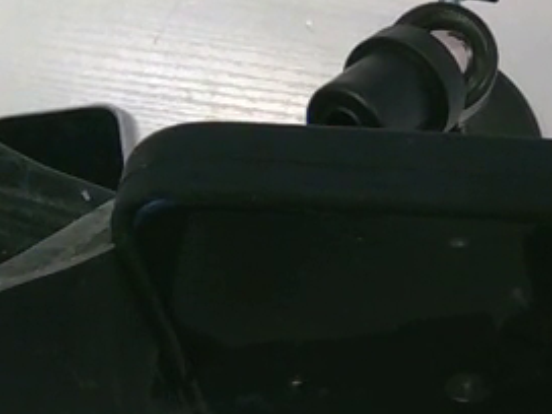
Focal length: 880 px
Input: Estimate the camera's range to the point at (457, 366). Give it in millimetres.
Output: 129 millimetres
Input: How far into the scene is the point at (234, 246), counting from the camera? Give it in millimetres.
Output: 112 millimetres
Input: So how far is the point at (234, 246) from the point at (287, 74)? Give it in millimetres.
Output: 323 millimetres
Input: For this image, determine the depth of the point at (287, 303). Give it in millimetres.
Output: 121 millimetres
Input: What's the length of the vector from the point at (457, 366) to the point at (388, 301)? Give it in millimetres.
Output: 20 millimetres
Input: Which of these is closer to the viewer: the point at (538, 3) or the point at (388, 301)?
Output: the point at (388, 301)
